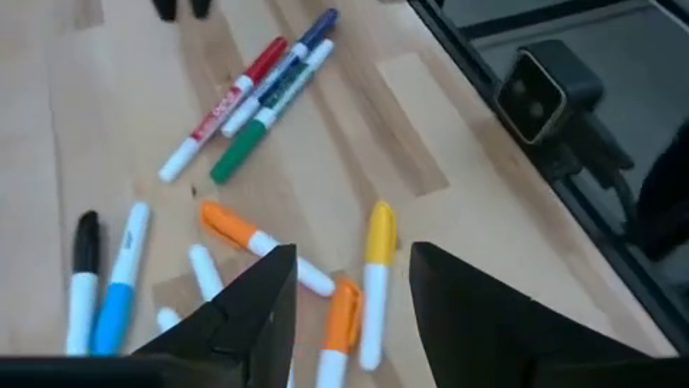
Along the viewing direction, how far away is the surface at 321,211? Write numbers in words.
Twenty-six centimetres.
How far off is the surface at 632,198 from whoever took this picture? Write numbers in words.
Twenty-five centimetres.
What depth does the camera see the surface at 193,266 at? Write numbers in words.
Twenty-four centimetres.
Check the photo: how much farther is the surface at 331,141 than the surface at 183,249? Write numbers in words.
Four centimetres.
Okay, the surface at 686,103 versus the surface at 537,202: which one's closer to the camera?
The surface at 537,202.
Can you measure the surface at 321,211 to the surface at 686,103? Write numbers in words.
One hundred sixty-six centimetres.
